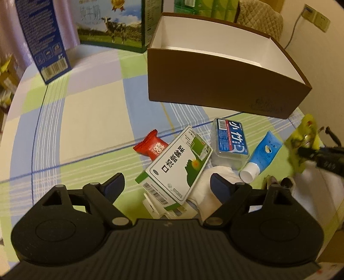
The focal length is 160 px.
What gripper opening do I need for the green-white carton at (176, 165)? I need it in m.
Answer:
Just about 0.051 m.
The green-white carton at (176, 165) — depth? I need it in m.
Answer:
The green-white carton at (176, 165) sits about 0.176 m away.
